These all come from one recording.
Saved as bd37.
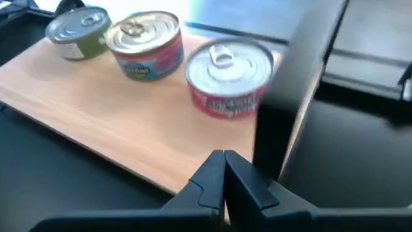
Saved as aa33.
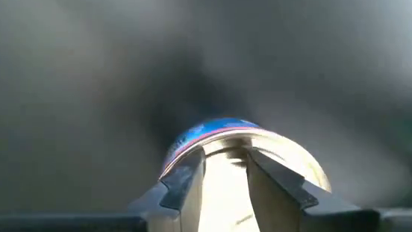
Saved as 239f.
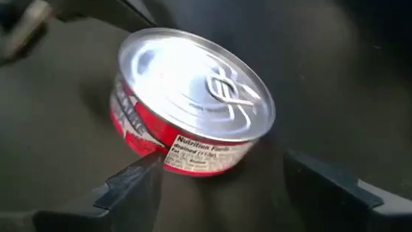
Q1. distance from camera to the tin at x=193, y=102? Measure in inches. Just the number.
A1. 4.7

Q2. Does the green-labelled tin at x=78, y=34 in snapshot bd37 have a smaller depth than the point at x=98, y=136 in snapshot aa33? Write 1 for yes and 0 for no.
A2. 0

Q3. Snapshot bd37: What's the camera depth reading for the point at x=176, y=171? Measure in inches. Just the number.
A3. 8.0

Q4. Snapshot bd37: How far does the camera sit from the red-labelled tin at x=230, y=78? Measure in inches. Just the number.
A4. 8.7

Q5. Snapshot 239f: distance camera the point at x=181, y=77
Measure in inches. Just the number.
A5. 5.0

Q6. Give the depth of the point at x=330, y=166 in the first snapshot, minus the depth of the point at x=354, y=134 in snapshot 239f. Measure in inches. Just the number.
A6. 3.2

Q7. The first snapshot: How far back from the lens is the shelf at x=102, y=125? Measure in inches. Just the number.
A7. 9.7

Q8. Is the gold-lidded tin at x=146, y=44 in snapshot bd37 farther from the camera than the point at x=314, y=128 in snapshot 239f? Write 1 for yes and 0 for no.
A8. 1

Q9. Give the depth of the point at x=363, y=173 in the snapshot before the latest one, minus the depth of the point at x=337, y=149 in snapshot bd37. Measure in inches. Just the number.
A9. -3.2

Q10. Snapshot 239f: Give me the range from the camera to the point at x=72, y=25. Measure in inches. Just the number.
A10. 9.1

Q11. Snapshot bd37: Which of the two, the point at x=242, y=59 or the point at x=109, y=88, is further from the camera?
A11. point at x=109, y=88

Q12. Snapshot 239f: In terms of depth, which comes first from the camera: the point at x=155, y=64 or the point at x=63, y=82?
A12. point at x=155, y=64

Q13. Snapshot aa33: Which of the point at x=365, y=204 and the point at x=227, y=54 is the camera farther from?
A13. point at x=365, y=204

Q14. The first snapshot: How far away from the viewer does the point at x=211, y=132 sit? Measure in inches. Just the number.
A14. 8.8

